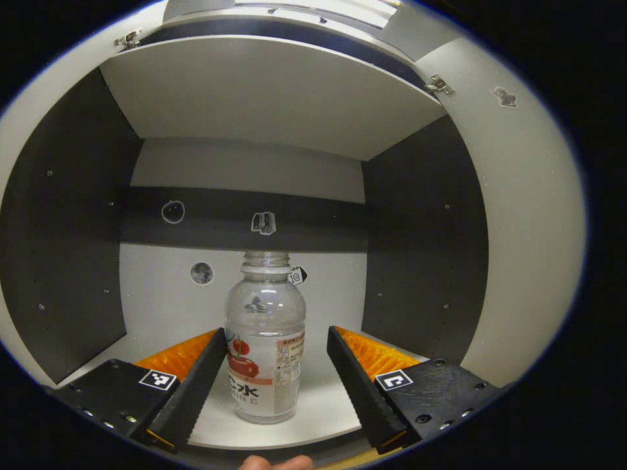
How far from the camera would you say the spot at <378, 334> is, in m? about 0.36 meters
How far does the camera sit from the spot at <336, 381>, in m? about 0.35 meters
Let me know the depth of the spot at <373, 277>. Give it in m. about 0.40 meters
For this image, determine the depth of the spot at <390, 187>. Give it in m. about 0.36 meters
Estimate the distance between the camera and the spot at <213, 341>. Give it in m. about 0.11 meters
Estimate the camera's range to the spot at <219, 172>. Give it in m. about 0.31 meters
Roughly how far is the spot at <373, 277> from the spot at <336, 381> in the actual scene, in m? about 0.27 meters
